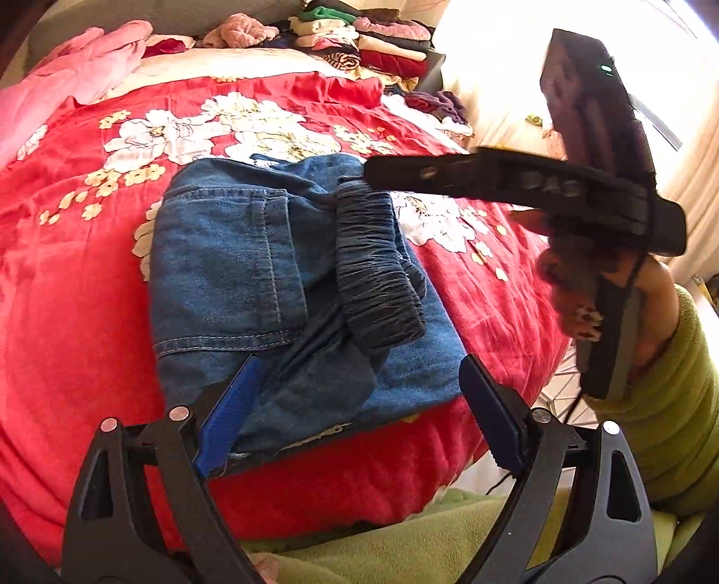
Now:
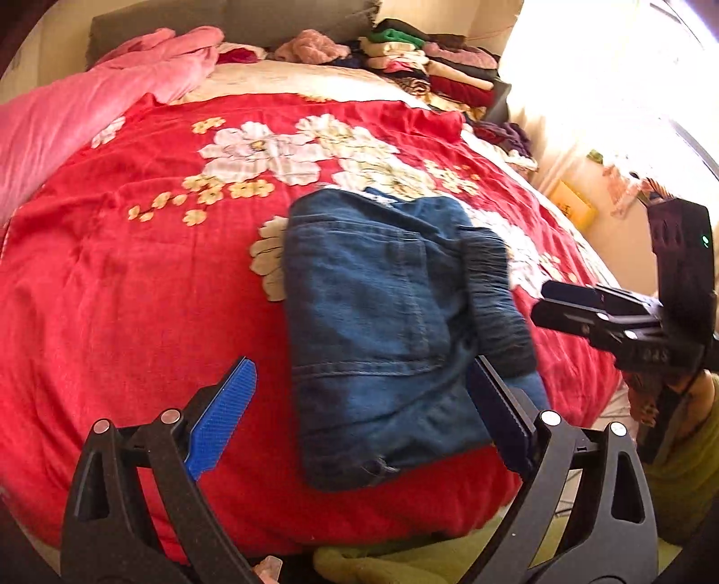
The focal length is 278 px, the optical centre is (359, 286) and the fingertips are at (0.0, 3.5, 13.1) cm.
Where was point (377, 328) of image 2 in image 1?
[225, 298]
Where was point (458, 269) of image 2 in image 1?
[331, 224]
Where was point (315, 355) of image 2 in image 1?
[162, 332]
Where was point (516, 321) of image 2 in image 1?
[390, 275]
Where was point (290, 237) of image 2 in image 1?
[158, 214]
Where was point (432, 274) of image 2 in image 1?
[301, 233]
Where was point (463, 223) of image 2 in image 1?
[348, 176]
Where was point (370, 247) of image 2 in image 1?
[229, 211]
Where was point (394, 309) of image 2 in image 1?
[246, 275]
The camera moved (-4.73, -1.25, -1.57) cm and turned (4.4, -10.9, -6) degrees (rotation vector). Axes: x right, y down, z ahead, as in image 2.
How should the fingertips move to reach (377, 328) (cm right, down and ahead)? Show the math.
Same point in image 1: (225, 298)
Lens distortion: too large to triangulate
Depth by eye ~ 13.8 cm
Right of the camera = (x - centre x) * depth / focal length = (377 - 359) * 13.8 / 278 = 0.9 cm
Down from the camera = (y - centre y) * depth / focal length = (328 - 286) * 13.8 / 278 = 2.1 cm
From the fingertips = (right, down, depth) - fingertips = (0.9, 2.1, 13.8) - (0.0, 3.5, 13.1) = (0.9, -1.4, 0.7) cm
Between the fingers? maybe
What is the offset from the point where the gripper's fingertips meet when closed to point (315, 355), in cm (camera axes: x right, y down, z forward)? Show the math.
Same point in image 1: (162, 332)
Lens distortion: too large to triangulate
Depth by eye ~ 12.6 cm
Right of the camera ~ -2.1 cm
Down from the camera ~ 3.3 cm
From the fingertips = (right, down, depth) - fingertips = (-2.1, 3.3, 12.6) - (0.0, 3.5, 13.1) = (-2.1, -0.2, -0.5) cm
Between the fingers? maybe
